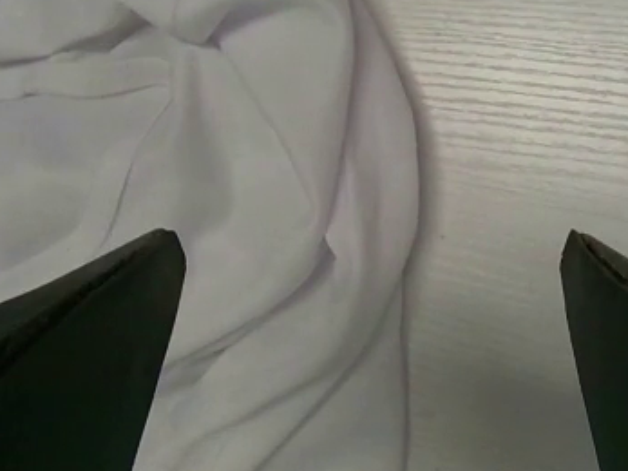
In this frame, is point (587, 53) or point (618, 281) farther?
point (587, 53)

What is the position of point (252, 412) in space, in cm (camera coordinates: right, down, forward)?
(-2.4, 7.2, 30.5)

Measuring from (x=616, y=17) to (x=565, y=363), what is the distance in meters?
0.13

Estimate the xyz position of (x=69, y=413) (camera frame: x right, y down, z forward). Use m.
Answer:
(-0.034, 0.025, 0.108)

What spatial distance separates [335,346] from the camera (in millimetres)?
288

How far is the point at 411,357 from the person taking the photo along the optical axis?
0.28 m

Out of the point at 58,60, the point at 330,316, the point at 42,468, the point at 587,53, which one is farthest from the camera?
the point at 58,60

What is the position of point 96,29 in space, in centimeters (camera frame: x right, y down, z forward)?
(-9.8, -9.3, 32.7)

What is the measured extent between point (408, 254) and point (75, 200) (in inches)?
6.22

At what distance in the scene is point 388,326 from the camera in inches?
10.99

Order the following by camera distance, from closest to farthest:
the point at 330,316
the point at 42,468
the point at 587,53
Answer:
the point at 42,468, the point at 587,53, the point at 330,316

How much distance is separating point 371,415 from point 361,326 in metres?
0.04

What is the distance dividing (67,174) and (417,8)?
0.18 m

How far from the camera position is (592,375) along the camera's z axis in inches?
4.94

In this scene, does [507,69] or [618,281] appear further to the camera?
[507,69]

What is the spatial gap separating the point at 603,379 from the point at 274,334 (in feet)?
0.63

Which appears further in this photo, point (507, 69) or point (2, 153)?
point (2, 153)

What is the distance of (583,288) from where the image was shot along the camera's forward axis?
13.1 cm

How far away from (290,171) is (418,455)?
12.2 cm

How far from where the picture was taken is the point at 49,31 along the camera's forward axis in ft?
1.10

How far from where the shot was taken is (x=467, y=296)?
26.6 cm

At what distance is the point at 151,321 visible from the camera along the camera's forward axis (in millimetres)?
139

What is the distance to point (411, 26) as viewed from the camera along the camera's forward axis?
0.27m
